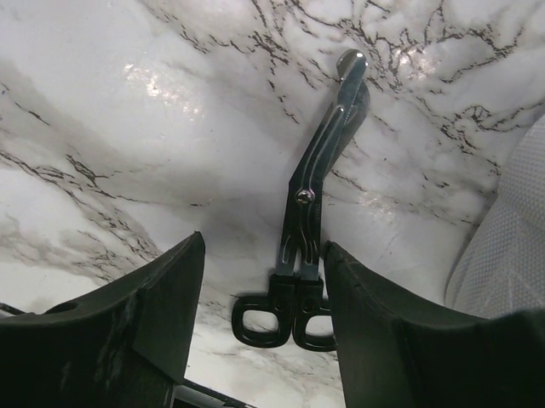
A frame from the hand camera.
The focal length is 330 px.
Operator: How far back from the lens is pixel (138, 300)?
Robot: The estimated depth of pixel (138, 300) from the camera is 8.1 cm.
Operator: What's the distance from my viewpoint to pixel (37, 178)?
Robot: From the lens, pixel (37, 178) is about 14.3 cm away.
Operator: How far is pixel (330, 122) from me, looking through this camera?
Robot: The depth of pixel (330, 122) is 12.3 cm.
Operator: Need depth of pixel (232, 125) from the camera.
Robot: Pixel (232, 125) sits 12.8 cm from the camera.
